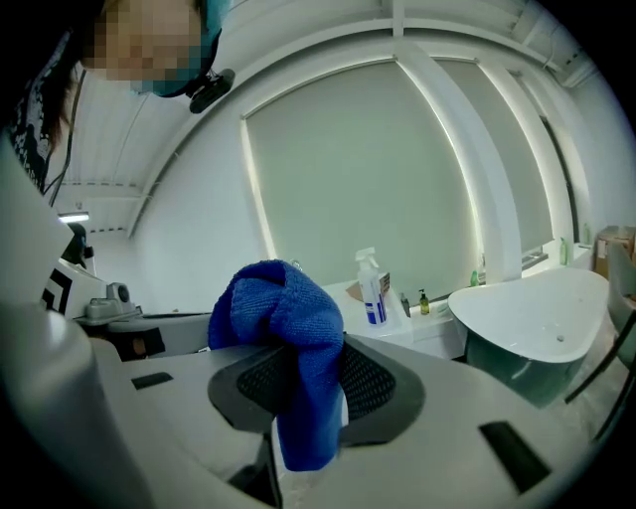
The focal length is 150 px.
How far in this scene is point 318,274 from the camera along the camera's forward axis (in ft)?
3.755

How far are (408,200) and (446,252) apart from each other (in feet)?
1.519

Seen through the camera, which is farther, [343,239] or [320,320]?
[343,239]

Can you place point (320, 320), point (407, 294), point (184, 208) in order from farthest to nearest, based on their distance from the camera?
point (184, 208) → point (407, 294) → point (320, 320)

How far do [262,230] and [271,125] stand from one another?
1.006 m

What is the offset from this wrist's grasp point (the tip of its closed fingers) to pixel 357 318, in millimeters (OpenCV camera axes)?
(149, 170, 417)

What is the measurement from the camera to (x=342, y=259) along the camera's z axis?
1.083 m

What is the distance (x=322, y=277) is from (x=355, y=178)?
0.775 m

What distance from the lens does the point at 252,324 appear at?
0.073 metres

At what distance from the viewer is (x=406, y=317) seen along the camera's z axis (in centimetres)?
40.0

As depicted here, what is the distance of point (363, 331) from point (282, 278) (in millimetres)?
426

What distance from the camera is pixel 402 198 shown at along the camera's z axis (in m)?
0.919

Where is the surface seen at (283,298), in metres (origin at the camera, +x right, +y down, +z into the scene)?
(-0.018, 0.021, 0.076)

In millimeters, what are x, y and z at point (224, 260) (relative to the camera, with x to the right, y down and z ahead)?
(-846, 22, 1210)

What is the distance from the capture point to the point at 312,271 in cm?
115.4

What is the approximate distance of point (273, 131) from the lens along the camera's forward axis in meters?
1.088

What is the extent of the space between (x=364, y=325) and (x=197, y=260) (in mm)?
1698

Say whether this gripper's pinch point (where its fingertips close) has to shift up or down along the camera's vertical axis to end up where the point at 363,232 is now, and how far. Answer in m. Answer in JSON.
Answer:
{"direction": "up", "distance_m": 0.239}

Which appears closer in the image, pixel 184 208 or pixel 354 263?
pixel 354 263

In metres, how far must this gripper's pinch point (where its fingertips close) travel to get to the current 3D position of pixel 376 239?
1.004

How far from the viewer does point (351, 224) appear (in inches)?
40.68

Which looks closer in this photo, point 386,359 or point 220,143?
point 386,359

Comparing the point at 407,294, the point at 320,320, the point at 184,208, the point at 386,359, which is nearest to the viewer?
the point at 386,359

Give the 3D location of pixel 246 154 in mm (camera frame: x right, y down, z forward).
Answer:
(-656, -951, 1130)

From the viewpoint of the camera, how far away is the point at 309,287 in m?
0.087

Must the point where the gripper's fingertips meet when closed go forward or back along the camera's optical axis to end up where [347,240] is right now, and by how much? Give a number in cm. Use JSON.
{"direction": "forward", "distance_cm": 94.9}

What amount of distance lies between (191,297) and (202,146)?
1.763 m
